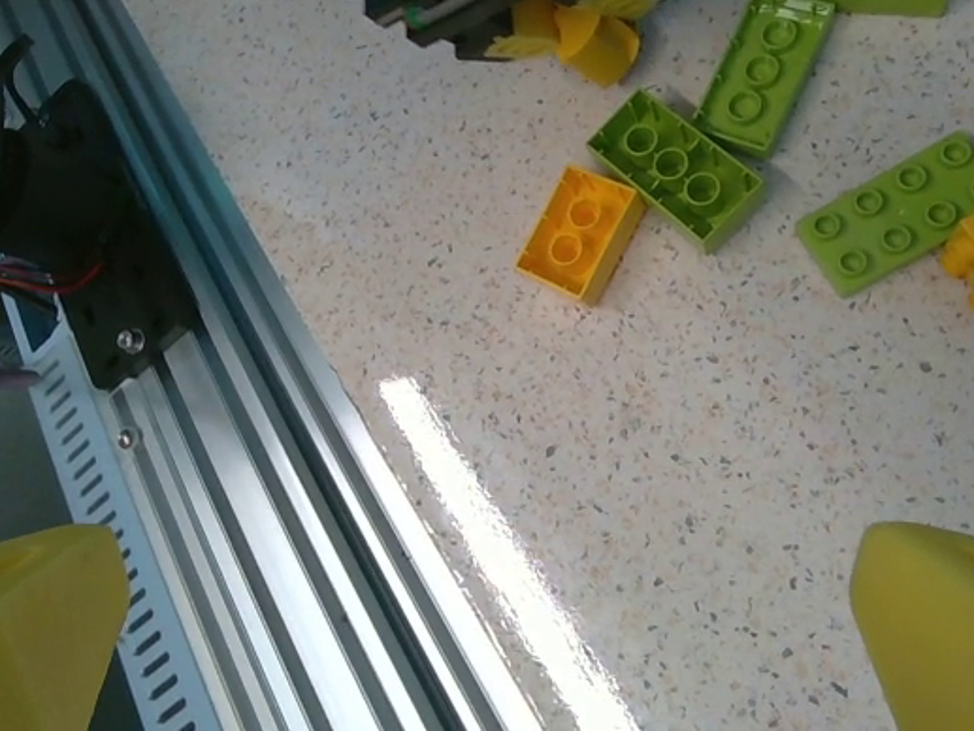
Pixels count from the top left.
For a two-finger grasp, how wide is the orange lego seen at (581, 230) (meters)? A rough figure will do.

It measures about 0.04 meters.

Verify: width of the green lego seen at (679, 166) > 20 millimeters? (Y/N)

Y

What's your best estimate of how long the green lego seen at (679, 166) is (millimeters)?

Approximately 67 millimeters.

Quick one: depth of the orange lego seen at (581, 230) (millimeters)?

291 millimeters, roughly.

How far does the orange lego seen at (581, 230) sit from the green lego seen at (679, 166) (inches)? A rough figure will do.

Looks like 2 inches.

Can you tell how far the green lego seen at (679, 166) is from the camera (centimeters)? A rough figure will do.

Depth: 29 centimeters.

